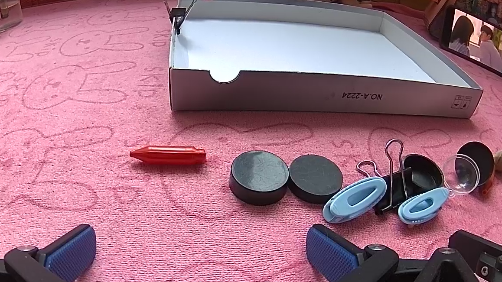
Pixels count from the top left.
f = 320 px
If the camera faces along -z, as in OpenGL, which would have the smaller z coordinate, the light blue clip at 362,195 or the black binder clip at 177,15?
the black binder clip
Which direction, right or left as seen by the camera, moves the light blue clip at 362,195 horizontally farther from the black binder clip at 177,15?
right
Suppose a calibration error shifted a marker from the black binder clip at 177,15 to the light blue clip at 362,195. In which direction is the shift, right or left?
right
Suppose a depth sensor's output is colored so far things are bright and near things are dark. Which of the black binder clip at 177,15 or the black cap at 259,176 shows up darker?
the black cap
